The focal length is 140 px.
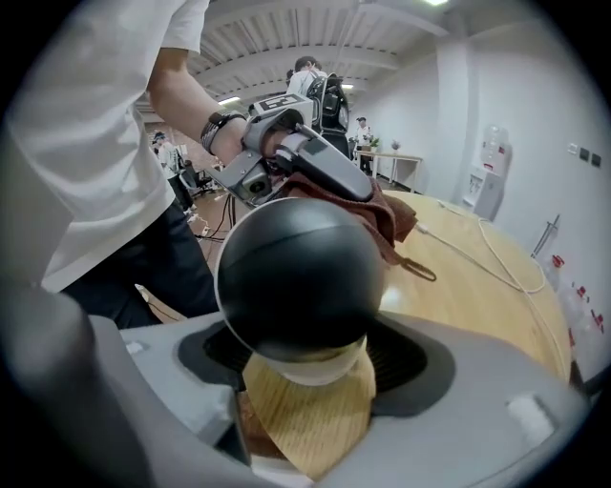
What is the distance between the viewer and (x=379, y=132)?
2914 mm

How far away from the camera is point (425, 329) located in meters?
0.067

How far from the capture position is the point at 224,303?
0.249 feet

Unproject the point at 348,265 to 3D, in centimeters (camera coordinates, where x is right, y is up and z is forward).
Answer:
(2.1, -1.4, 7.6)

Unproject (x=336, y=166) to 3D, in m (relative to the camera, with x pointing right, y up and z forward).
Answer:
(0.023, 0.063, 0.114)

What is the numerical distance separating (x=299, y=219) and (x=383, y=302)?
0.377 feet

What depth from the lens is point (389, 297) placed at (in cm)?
12.7

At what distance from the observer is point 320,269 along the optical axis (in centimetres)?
7.2

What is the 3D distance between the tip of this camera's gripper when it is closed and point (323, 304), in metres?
0.041

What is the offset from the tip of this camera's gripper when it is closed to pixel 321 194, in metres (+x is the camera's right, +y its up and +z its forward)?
(0.017, 0.092, 0.013)

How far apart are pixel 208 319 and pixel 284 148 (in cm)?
16.1

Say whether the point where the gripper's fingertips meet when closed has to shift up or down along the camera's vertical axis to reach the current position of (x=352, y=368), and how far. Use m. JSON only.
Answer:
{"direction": "down", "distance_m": 0.060}

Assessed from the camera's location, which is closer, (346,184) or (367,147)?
(346,184)

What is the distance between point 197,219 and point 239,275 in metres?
2.827

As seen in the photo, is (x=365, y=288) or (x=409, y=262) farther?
(x=409, y=262)

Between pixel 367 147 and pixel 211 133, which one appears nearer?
pixel 211 133

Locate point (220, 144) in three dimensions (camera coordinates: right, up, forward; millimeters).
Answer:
(-109, 116, 138)

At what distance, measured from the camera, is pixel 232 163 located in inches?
5.05

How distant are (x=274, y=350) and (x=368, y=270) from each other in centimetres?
7.9

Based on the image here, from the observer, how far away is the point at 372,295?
84 mm

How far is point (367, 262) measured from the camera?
82 mm

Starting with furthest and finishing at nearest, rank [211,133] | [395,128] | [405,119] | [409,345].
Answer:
[395,128]
[405,119]
[211,133]
[409,345]

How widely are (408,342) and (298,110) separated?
210 mm

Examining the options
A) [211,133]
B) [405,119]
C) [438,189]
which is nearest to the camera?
[211,133]

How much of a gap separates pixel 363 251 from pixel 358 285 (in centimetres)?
2.0

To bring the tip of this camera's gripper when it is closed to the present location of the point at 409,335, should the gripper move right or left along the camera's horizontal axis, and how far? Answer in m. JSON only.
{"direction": "right", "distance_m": 0.067}

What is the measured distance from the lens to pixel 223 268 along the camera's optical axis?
0.077 metres
